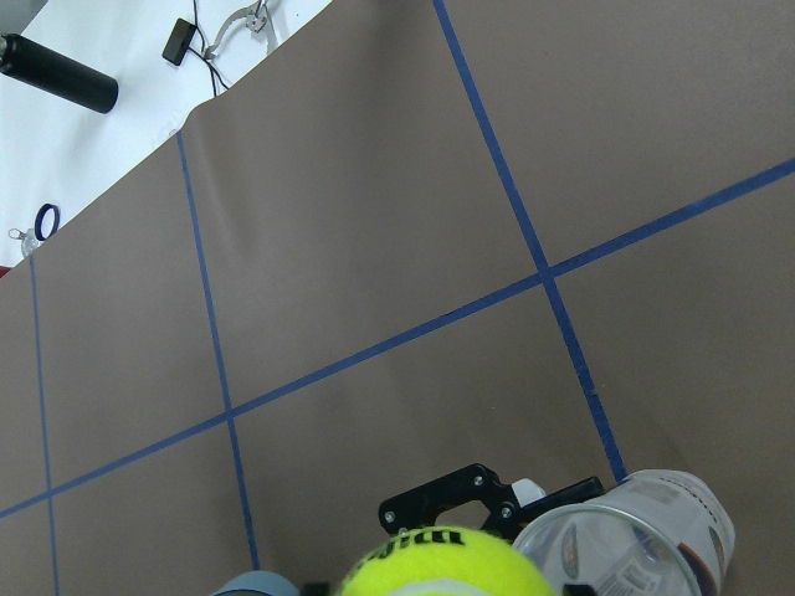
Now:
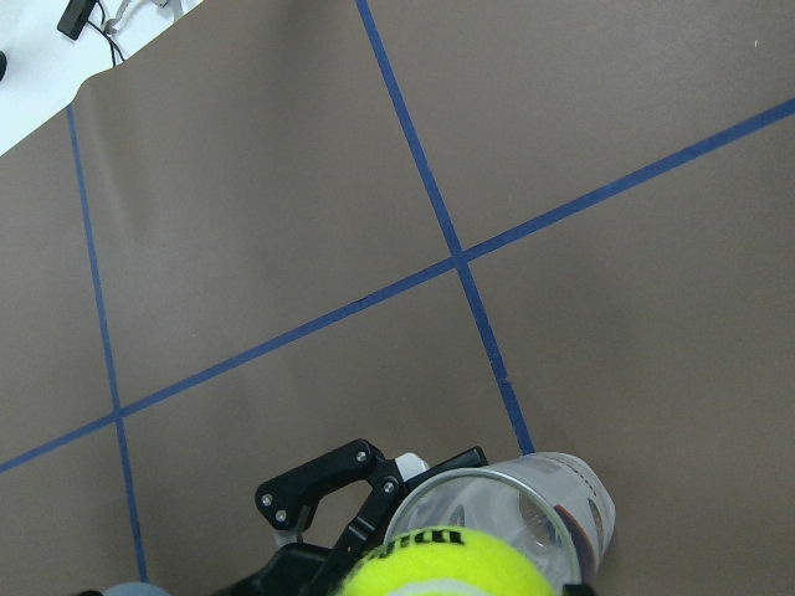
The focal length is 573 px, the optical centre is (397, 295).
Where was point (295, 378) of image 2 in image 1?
[390, 385]
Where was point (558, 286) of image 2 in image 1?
[645, 302]
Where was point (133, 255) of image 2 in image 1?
[240, 269]
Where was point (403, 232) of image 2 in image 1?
[490, 249]
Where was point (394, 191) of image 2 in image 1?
[481, 210]
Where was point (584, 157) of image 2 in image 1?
[671, 175]
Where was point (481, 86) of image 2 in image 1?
[566, 106]
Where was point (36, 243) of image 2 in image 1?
[153, 258]
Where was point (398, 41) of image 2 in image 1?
[483, 65]
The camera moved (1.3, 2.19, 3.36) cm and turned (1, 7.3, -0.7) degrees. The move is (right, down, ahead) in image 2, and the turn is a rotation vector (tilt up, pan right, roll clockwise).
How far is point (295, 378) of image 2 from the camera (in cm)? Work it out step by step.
Match in image 1: (390, 385)
Lens distortion: small
Without the rotation = (390, 385) rotated by (-1, -7.3, 0.7) degrees = (315, 396)
Shift in x = 315 - 295 = 20 px
Pixels from centre = 315 - 397 = -82 px
Depth = (focal length * move right - pixels from centre * move ahead) / shift = (573 * 1.3 - (-82) * 3.36) / 20 = (744.9 - (-275.52)) / 20 = 1020.42 / 20 = 51.0 cm
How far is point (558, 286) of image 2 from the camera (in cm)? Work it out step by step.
Match in image 1: (645, 302)
Lens distortion: small
Without the rotation = (645, 302) rotated by (-1, -7.3, 0.7) degrees = (562, 314)
Shift in y = 314 - 286 = 28 px
Pixels from centre = 314 - 295 = 19 px
Depth = (focal length * move down - pixels from centre * move ahead) / shift = (573 * 2.19 - 19 * 3.36) / 28 = (1254.87 - 63.84) / 28 = 1191.03 / 28 = 42.5 cm
